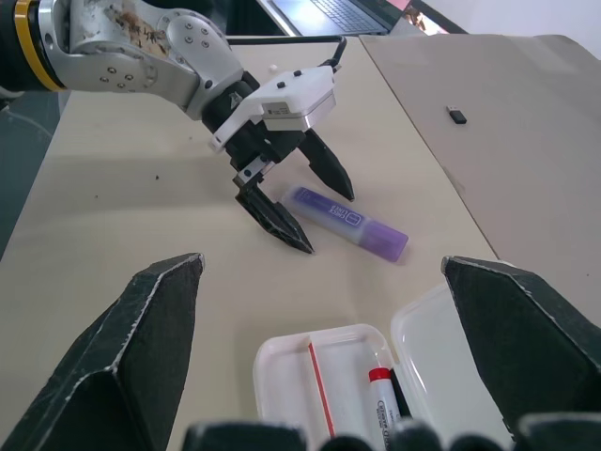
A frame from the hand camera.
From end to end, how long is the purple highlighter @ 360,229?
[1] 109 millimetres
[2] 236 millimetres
1
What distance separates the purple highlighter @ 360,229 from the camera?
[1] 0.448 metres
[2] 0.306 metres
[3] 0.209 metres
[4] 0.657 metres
2
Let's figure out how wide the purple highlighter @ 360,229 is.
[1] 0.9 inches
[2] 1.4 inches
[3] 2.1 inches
1
